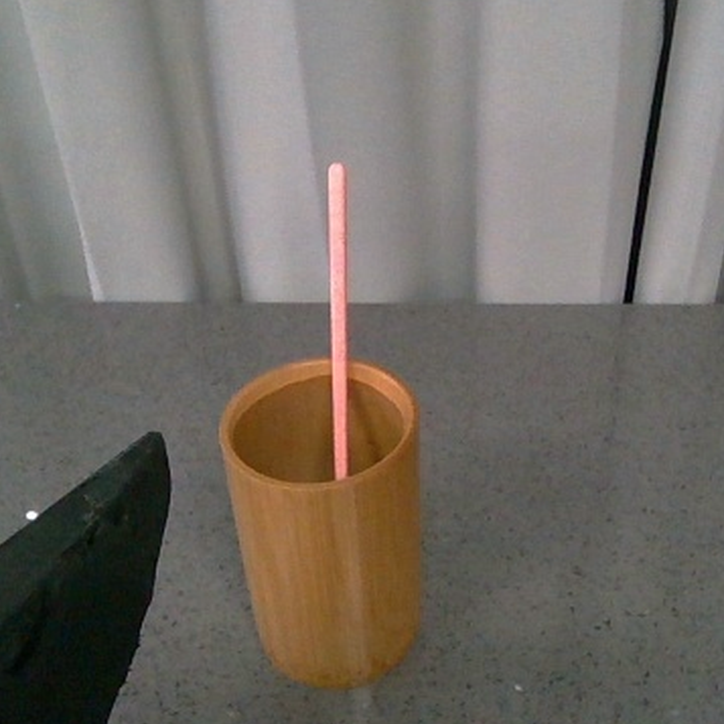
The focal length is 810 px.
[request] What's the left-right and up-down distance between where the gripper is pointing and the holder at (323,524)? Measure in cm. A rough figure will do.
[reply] left: 5, then down: 17
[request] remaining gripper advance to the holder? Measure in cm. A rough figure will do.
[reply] 14
